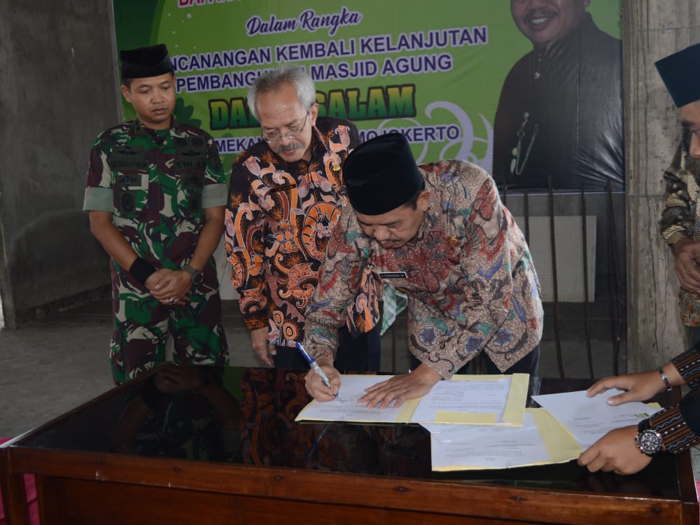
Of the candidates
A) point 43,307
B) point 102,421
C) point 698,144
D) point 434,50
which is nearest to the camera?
point 698,144

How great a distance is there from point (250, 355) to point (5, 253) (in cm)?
274

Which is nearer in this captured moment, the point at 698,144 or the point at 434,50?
the point at 698,144

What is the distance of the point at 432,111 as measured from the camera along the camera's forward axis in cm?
536

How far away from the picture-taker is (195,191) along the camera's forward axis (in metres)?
2.67

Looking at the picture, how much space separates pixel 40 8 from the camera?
634cm

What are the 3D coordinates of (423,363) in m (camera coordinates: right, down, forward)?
(0.18, 0.25, 1.70)

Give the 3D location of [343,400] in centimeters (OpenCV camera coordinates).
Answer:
(-2, 34, 165)

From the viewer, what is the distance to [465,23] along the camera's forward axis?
5175 millimetres

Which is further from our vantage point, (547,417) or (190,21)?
(190,21)

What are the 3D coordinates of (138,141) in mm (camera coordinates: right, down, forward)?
(-822, -469, 2622)

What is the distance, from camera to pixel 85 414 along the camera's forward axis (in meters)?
1.72

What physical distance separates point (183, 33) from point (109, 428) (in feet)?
15.6

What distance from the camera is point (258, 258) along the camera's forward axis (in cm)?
227

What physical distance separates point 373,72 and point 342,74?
0.25 metres

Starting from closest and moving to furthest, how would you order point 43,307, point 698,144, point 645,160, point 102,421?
point 698,144 → point 102,421 → point 645,160 → point 43,307

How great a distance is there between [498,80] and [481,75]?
131 mm

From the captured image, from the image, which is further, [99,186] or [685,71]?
[99,186]

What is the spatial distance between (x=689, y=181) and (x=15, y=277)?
18.8 ft

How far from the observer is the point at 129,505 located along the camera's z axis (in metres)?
1.49

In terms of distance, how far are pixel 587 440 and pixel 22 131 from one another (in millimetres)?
6037

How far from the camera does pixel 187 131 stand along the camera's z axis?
8.83 feet

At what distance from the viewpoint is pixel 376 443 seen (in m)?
1.39
